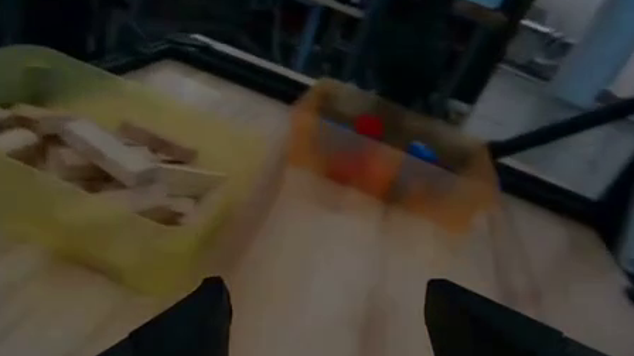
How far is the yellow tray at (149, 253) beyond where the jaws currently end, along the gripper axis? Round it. 18cm or so.
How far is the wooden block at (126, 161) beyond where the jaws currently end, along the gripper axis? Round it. 25cm or so.
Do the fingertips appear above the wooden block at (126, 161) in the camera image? No.
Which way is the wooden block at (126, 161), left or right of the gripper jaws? Looks like left.
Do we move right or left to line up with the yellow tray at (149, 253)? left
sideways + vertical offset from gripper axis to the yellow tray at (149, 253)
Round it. Move the gripper 10cm left and 7cm down.
